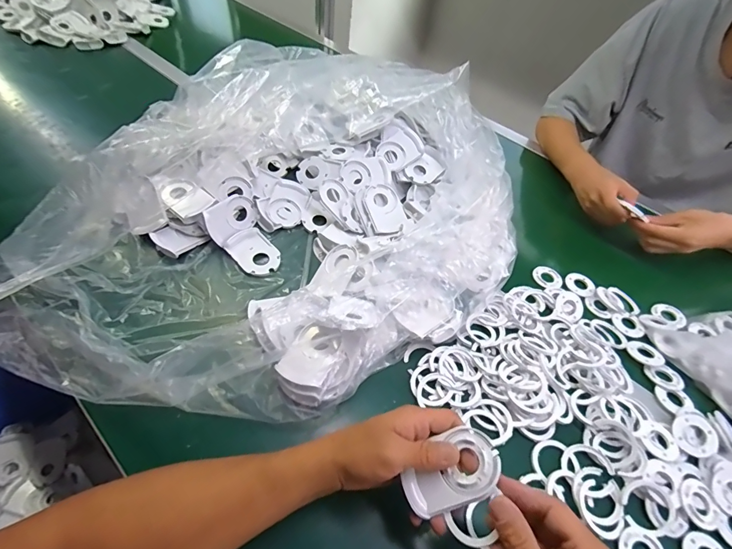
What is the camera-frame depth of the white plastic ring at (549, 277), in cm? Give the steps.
Opposite edges: (532, 270), (562, 285)
Physical span across the view ≈ 5.1 cm
Span in the image = √((562 − 532)² + (285 − 270)²) = 34 px
Focal length ≈ 390 px
Depth = focal length × physical span ÷ span in the image = 390 × 5.1 ÷ 34 = 58.5 cm
